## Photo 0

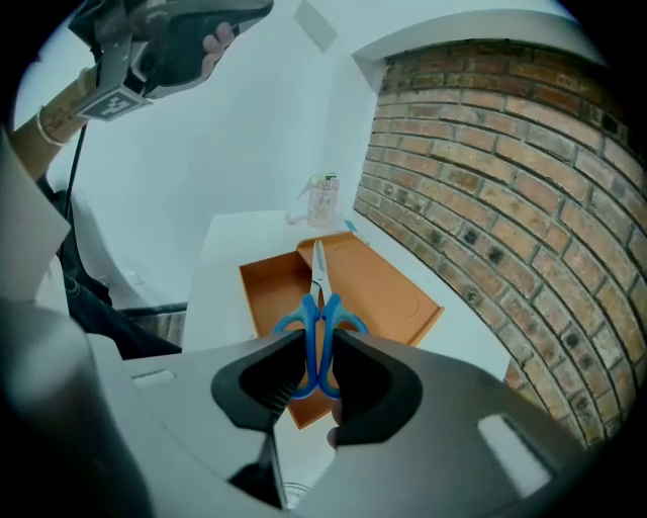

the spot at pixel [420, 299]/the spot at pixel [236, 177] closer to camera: The spot at pixel [420, 299].
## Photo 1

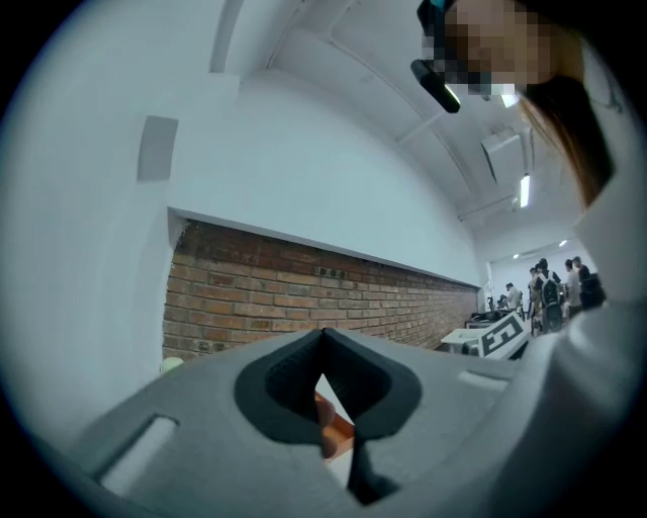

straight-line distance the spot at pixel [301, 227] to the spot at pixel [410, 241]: 97.3 cm.
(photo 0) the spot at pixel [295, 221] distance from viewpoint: 50.6 cm.
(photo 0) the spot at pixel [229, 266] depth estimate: 30.7 cm.
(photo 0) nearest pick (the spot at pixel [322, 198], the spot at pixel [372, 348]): The spot at pixel [372, 348].
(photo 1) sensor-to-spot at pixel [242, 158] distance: 57.8 cm.
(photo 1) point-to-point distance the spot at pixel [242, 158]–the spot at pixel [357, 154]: 86.7 cm.
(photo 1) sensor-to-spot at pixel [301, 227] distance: 66.6 cm.
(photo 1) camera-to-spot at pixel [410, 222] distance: 125.2 cm.
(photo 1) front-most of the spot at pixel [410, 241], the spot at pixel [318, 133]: The spot at pixel [318, 133].
